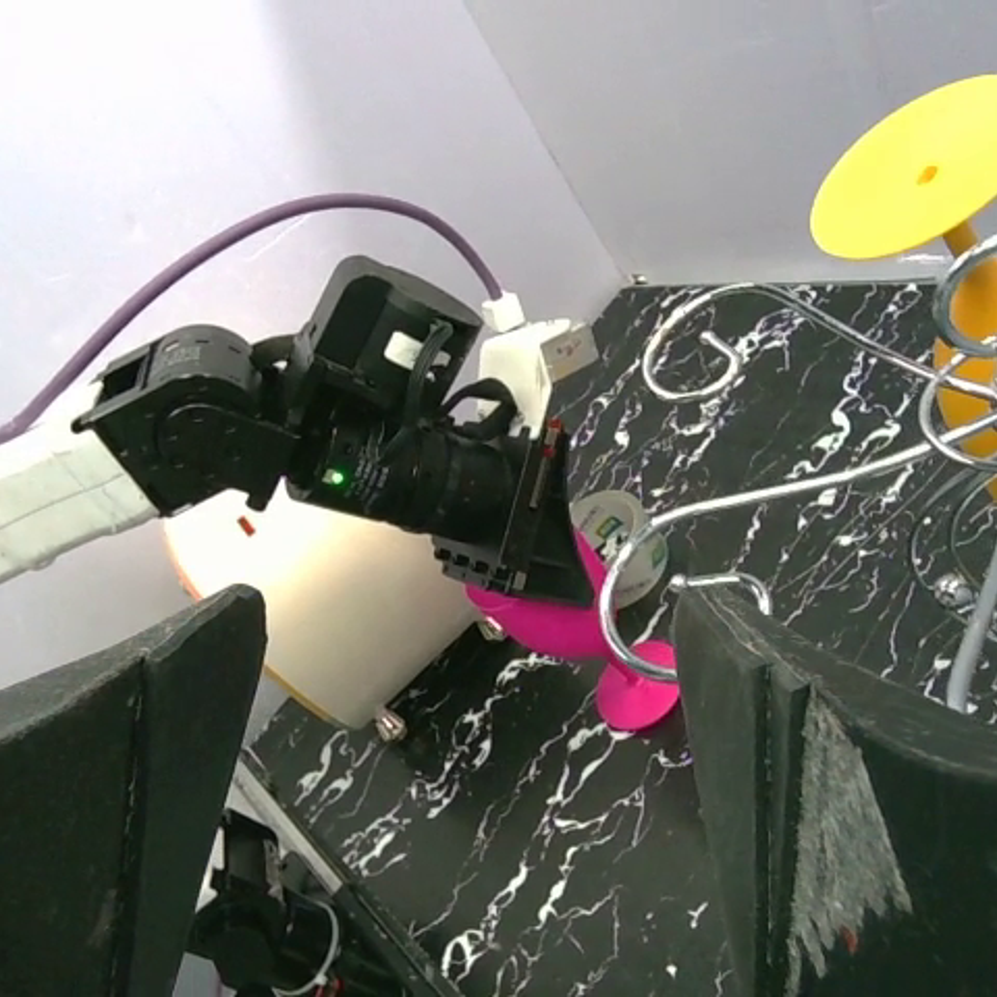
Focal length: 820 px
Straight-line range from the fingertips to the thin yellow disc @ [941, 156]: 23.3 cm.
